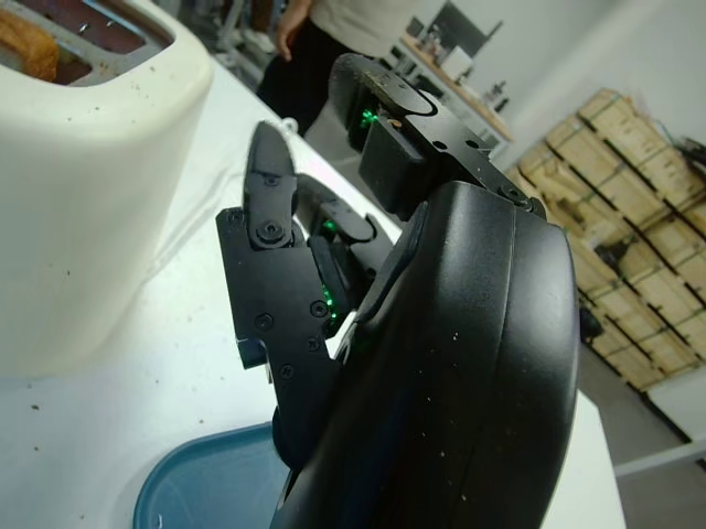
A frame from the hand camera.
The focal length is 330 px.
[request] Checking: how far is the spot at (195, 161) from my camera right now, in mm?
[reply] 343 millimetres.
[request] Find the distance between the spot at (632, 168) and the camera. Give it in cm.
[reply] 201 centimetres.
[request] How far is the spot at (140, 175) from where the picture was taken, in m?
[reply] 0.12 metres.
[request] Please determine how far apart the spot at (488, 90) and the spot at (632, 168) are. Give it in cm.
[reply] 137 centimetres.
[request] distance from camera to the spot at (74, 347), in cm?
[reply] 16 centimetres.
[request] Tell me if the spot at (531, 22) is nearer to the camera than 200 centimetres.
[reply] No.
